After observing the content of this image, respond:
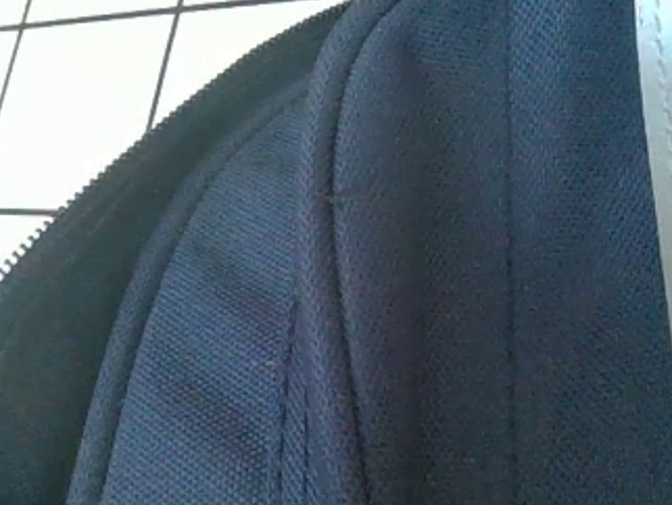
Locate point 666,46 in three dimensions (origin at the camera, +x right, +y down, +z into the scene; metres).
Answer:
(0.053, -0.032, 0.135)

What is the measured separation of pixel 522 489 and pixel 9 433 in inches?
3.04

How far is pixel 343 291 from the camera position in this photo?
0.338ft

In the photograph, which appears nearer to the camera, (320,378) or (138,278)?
(320,378)

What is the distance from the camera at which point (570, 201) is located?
0.130 m

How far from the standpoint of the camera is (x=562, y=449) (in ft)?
0.383

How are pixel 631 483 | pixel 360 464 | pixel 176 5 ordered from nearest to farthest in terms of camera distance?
pixel 360 464, pixel 631 483, pixel 176 5

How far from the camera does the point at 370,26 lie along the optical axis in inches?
5.04

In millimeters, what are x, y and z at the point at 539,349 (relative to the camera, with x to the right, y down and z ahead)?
(31, 15, 123)

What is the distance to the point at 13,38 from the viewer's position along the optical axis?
0.439 m

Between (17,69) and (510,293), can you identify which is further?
(17,69)

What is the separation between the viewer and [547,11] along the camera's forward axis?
0.141m

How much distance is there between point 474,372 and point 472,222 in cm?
2.4

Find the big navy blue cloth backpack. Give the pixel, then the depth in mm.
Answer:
[518, 266], 128 mm

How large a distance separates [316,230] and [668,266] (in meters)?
0.056

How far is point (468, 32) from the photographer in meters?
0.138

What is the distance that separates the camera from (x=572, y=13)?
0.462ft

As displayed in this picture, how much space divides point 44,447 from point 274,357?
40mm
